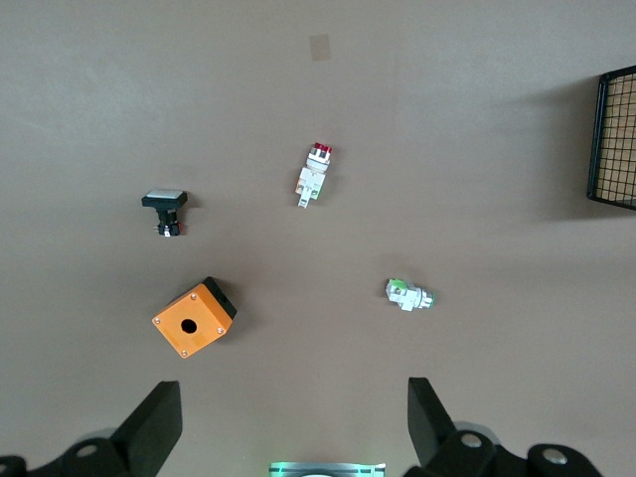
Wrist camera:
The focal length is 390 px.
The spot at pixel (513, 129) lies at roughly 494 mm from the camera.
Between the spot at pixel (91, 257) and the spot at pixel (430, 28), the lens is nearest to the spot at pixel (430, 28).
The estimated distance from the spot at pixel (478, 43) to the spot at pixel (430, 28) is 62 mm.
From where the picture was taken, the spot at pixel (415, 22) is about 464 mm away.
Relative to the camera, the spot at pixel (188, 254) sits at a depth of 558 mm.
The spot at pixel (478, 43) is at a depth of 467 mm.
